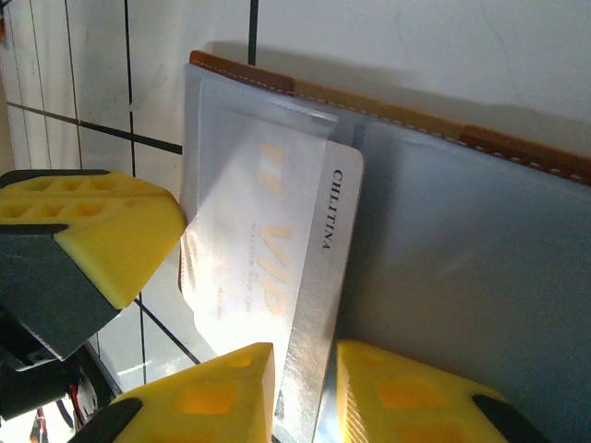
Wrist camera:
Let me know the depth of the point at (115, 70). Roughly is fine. 19 cm
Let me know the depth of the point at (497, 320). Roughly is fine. 7 cm
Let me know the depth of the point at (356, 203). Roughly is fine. 8 cm
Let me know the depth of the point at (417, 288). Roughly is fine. 8 cm
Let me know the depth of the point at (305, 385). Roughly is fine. 10 cm
